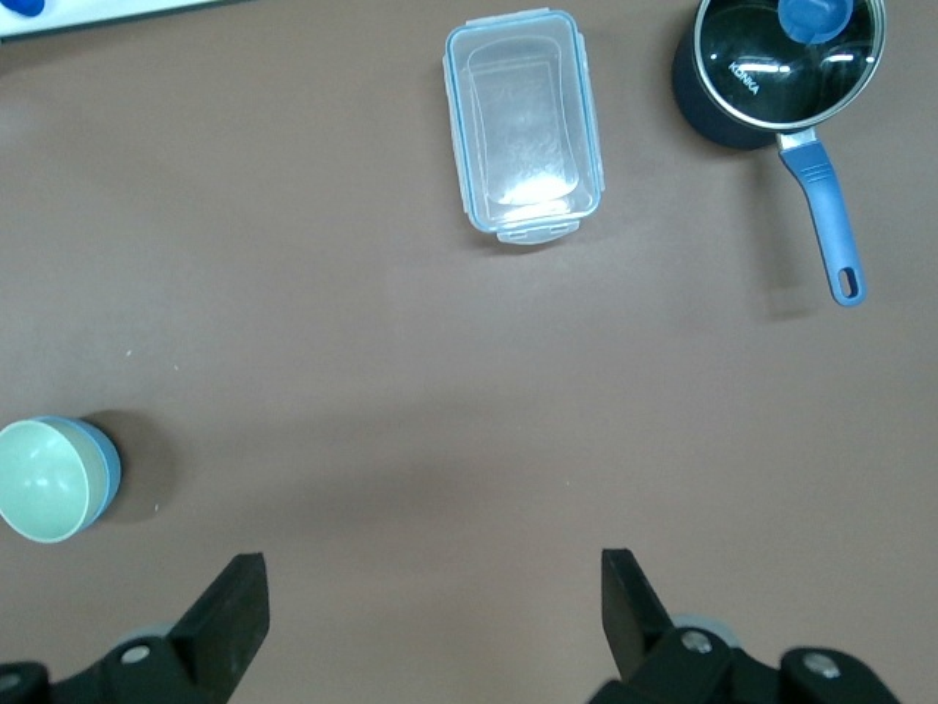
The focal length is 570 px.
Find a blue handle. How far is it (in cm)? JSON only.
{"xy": [827, 209], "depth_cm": 53.0}
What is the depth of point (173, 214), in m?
0.642
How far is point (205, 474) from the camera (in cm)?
66.4
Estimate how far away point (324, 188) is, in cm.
63.1
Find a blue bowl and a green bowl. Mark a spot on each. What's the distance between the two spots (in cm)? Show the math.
Blue bowl: pixel (104, 468), depth ≈ 61.3 cm
Green bowl: pixel (41, 481), depth ≈ 63.6 cm
Difference across the image ≈ 8.9 cm
Depth difference = 63.6 - 61.3 = 2.3 cm
Distance = √(difference across the image² + depth difference²) = √(8.9² + 2.3²) = 9.2 cm
